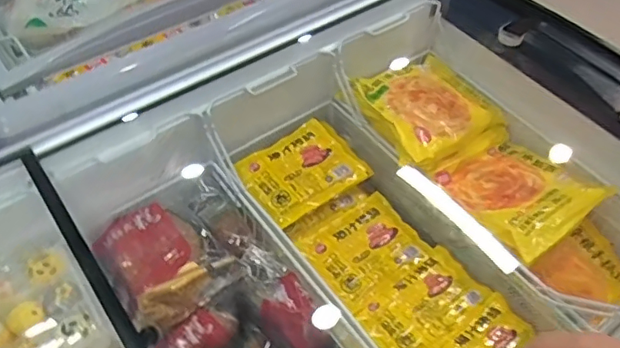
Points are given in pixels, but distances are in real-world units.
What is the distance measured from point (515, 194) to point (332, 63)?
40.8cm

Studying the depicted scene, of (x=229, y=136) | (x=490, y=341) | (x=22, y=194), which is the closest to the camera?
(x=22, y=194)

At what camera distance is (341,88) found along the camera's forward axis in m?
1.06

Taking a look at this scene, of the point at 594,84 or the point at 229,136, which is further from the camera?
the point at 229,136

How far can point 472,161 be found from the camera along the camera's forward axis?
1106mm

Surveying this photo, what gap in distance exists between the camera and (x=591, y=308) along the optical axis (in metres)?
0.82

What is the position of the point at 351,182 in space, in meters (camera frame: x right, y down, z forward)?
(0.076, 0.015, 1.002)

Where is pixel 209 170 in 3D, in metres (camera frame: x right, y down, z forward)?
(-0.184, -0.007, 1.012)

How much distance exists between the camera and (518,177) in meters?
1.04

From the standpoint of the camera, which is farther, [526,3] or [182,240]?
[526,3]

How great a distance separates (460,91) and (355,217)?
35.6cm

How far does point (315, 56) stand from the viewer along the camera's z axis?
1000 millimetres

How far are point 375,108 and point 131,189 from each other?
461 mm

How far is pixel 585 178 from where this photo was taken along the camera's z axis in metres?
1.02

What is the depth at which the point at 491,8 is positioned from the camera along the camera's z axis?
1.04 m

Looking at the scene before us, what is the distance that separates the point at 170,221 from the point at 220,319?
0.18 m

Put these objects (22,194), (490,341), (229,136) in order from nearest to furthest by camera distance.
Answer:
(22,194)
(490,341)
(229,136)

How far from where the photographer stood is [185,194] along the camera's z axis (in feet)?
3.19

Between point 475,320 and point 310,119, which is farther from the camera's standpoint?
point 310,119

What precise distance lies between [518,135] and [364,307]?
47.5 centimetres

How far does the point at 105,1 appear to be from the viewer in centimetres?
117.2

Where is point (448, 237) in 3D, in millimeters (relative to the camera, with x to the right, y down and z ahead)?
(269, 124, 1080)

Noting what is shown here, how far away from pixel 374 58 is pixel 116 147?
0.62m
